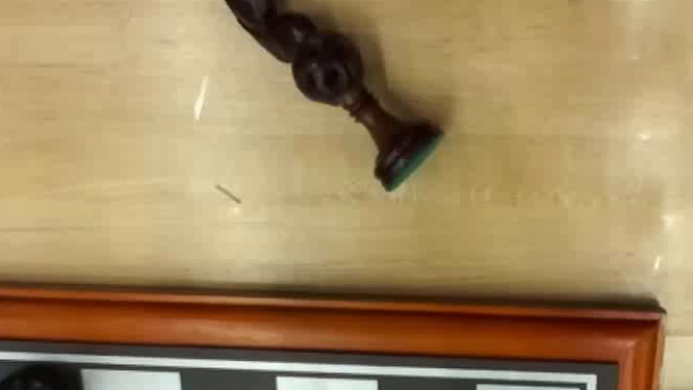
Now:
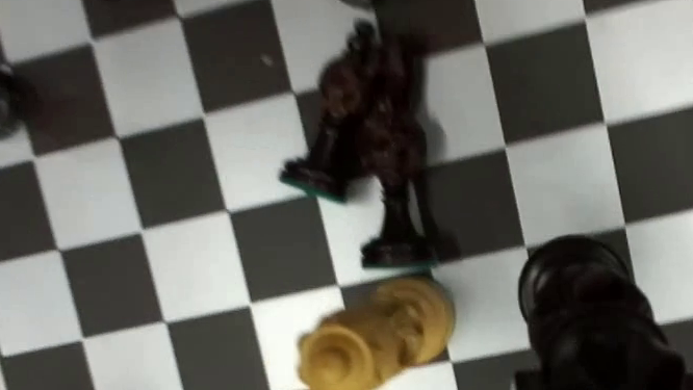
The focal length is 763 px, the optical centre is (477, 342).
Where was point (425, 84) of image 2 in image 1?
out of view
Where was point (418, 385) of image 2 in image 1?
out of view
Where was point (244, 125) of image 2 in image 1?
out of view
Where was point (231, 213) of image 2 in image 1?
out of view
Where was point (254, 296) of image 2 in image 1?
out of view
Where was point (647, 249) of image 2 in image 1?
out of view
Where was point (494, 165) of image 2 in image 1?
out of view
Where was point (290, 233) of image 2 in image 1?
out of view
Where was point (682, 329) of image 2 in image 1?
out of view
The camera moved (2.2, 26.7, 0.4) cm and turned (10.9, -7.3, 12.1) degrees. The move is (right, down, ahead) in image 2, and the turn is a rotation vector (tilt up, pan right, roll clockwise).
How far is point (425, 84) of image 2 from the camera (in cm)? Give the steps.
Match in image 1: out of view, so can't triangulate
Depth by eye ≈ 30.1 cm
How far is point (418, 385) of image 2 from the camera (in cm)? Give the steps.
Match in image 1: out of view, so can't triangulate
Depth by eye ≈ 31.9 cm
